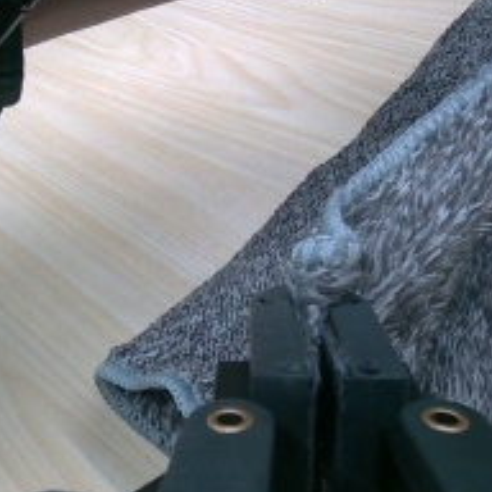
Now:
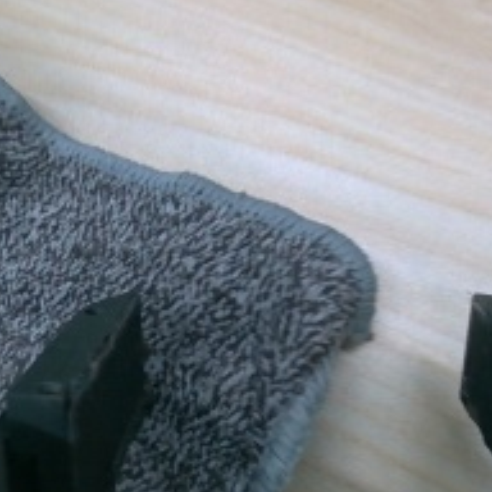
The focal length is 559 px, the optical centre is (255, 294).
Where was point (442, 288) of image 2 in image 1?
out of view
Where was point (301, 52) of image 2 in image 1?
out of view
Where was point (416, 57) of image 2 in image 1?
out of view
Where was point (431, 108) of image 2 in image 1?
out of view
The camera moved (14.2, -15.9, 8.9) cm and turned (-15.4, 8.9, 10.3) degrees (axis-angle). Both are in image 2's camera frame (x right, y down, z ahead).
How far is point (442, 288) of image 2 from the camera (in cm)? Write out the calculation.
Match in image 1: out of view, so can't triangulate
Depth ≈ 12.2 cm
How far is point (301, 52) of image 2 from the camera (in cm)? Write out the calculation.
Match in image 1: out of view, so can't triangulate
Depth ≈ 15.0 cm
